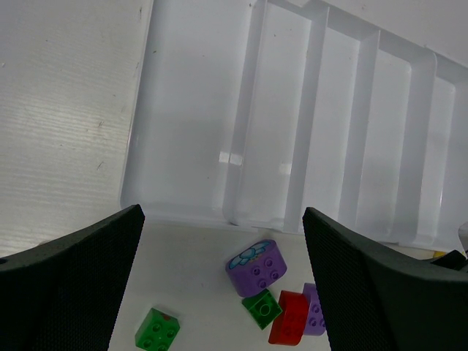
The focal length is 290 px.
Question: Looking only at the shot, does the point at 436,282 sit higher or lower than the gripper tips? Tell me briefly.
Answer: In the shot, the point at 436,282 appears lower than the gripper tips.

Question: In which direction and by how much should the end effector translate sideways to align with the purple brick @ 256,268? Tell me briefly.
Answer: Close to 29 millimeters to the right.

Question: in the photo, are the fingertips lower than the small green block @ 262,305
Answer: No.

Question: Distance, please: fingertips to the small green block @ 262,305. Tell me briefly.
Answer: roughly 210 millimeters

